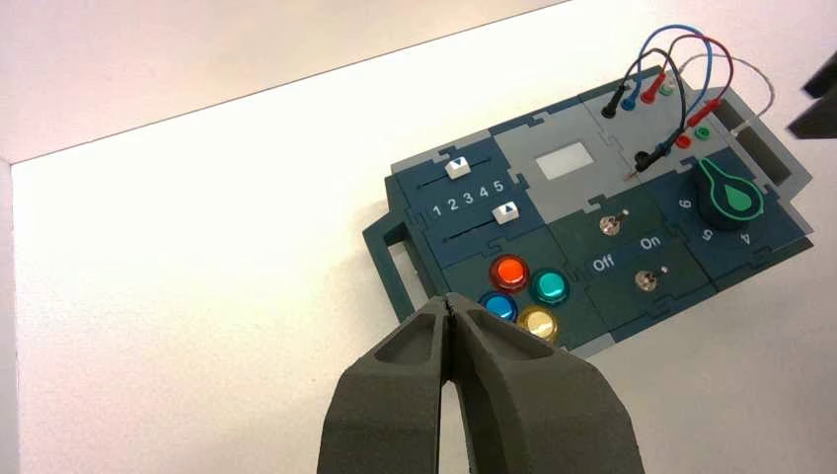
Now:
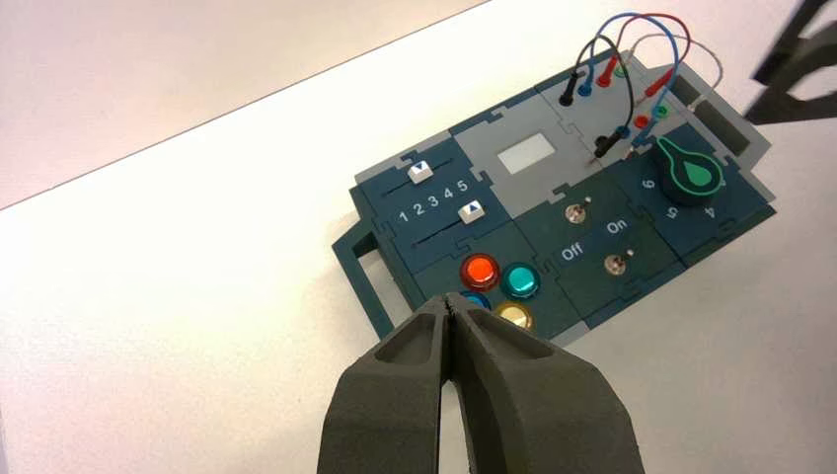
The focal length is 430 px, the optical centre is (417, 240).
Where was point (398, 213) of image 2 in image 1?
[431, 206]
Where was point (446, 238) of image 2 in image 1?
[478, 236]
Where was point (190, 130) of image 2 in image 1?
[226, 104]
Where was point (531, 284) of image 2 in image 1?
[560, 291]
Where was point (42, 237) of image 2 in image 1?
[71, 193]
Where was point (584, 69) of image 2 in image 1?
[630, 83]
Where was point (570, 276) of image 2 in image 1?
[599, 287]
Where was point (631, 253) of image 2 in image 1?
[664, 270]
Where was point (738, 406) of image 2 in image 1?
[754, 437]
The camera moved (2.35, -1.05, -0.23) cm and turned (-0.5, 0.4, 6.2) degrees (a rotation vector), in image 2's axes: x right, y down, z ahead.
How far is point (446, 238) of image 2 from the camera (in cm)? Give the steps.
In image 1: (478, 236)
Lens distortion: small
With the camera's turn undone = (478, 236) rotated by (0.5, -0.4, -6.2) degrees = (474, 226)
Parallax in x = 474 - 446 = 28 px
Pixels from centre = 474 - 417 = 57 px
Depth = (focal length * move right - pixels from centre * move ahead) / parallax = (430 * 2.35 - 57 * (-0.23)) / 28 = (1010.5 - (-13.11)) / 28 = 1023.61 / 28 = 36.6 cm
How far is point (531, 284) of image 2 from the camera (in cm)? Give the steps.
In image 1: (560, 291)
Lens distortion: small
With the camera's turn undone = (560, 291) rotated by (0.5, -0.4, -6.2) degrees = (561, 272)
Parallax in x = 561 - 531 = 30 px
Pixels from centre = 561 - 417 = 144 px
Depth = (focal length * move right - pixels from centre * move ahead) / parallax = (430 * 2.35 - 144 * (-0.23)) / 30 = (1010.5 - (-33.12)) / 30 = 1043.62 / 30 = 34.8 cm
